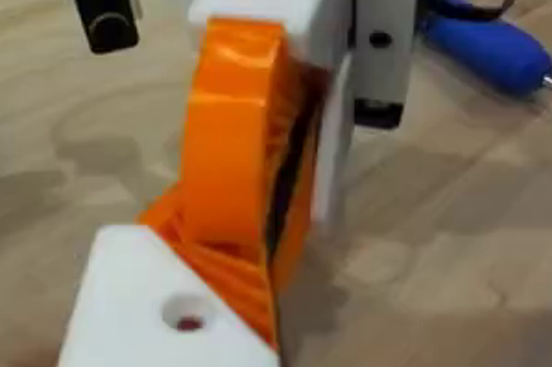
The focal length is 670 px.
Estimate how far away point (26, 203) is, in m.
0.389
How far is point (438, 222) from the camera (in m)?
0.420
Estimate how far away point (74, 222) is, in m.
0.383
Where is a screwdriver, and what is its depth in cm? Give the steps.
Pixel: (492, 48)
Opposite edges: (484, 80), (519, 28)
Size in the image = sqrt((519 - 484)^2 + (80 - 28)^2) = 63 px
Physical size: about 4.8 cm
Depth = focal length * physical size / size in the image = 670 * 4.8 / 63 = 51.0 cm
